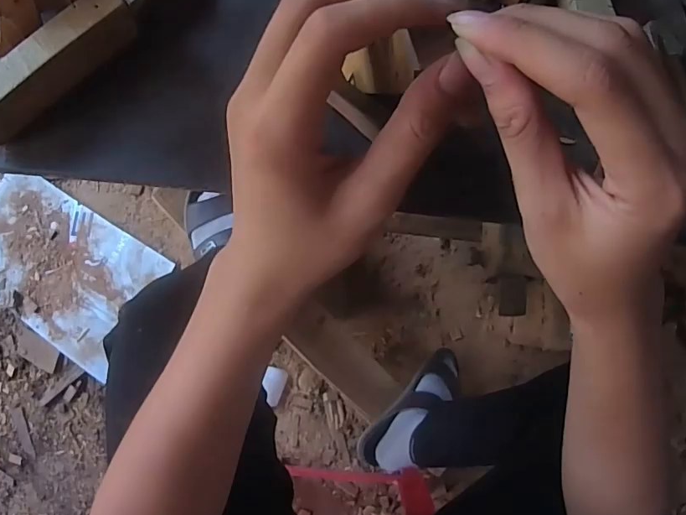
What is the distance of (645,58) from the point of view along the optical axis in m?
0.140

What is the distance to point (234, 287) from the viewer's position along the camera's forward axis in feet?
0.761

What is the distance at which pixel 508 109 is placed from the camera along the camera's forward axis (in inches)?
6.43

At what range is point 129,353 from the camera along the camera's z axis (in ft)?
1.123

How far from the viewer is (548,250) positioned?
18.9 cm

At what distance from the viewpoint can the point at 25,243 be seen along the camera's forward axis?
3.519ft

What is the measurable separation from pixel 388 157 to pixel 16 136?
0.235 metres

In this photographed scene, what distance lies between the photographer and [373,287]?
1.098 metres

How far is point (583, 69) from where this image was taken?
132 millimetres

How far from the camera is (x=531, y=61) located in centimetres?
14.0

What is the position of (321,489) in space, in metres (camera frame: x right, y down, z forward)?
(-0.035, 0.490, 1.011)

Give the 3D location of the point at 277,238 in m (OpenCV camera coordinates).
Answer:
(-0.027, -0.008, 0.209)

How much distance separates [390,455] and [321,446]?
0.713 feet

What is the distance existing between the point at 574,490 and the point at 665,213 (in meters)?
0.255

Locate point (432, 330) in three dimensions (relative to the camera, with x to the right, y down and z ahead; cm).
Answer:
(18.9, 15.4, 107.0)
